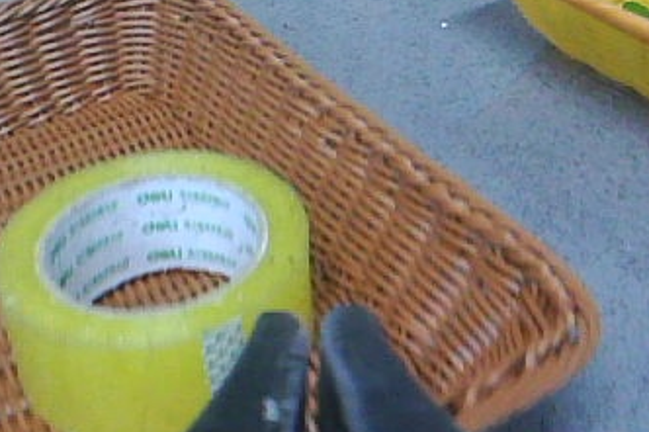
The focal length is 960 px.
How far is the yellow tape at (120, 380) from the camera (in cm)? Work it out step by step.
True size ≈ 9.9 cm
Opposite edges: (13, 341), (307, 253)
Apparent size = √((307 - 13)² + (341 - 253)²) = 307 px
Distance = focal length · true size / apparent size = 960 · 9.9 / 307 = 31.0 cm
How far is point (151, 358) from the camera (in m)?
0.293
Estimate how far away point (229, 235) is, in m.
0.368
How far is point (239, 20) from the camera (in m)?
0.462
